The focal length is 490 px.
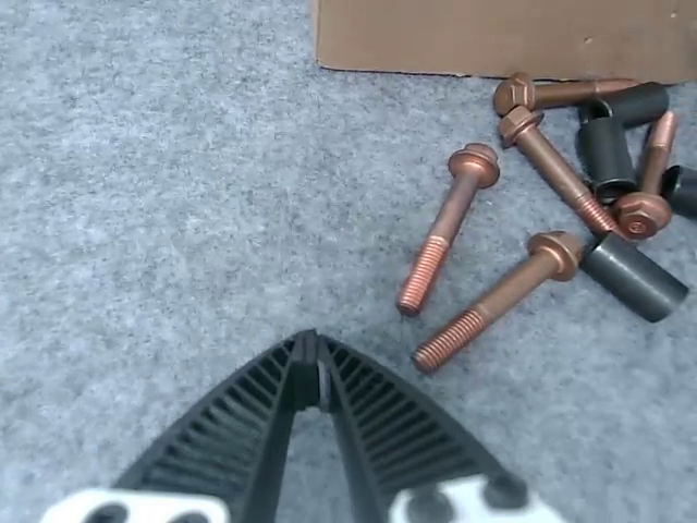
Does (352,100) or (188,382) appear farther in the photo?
(352,100)

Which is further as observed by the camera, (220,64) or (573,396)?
(220,64)

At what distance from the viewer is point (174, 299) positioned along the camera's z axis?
0.170 m

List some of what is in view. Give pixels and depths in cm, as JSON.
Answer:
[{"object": "box", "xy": [500, 33], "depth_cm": 21.3}]

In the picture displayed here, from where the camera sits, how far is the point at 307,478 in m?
0.150

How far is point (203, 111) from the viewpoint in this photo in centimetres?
20.8

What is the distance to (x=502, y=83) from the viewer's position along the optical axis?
21.9cm

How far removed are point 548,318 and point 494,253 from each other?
0.031m

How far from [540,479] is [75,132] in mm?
212

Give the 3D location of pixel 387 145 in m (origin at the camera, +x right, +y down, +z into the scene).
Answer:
(0.017, -0.050, 0.211)

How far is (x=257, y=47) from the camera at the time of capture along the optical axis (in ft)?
0.751

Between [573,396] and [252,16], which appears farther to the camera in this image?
[252,16]

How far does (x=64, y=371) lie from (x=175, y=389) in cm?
3.5

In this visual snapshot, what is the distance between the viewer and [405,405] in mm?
100

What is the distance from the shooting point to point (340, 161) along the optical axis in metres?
0.204

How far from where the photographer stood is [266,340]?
0.167 m

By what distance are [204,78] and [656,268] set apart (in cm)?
19.7

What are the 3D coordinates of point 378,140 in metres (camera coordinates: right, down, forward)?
(0.014, -0.053, 0.212)
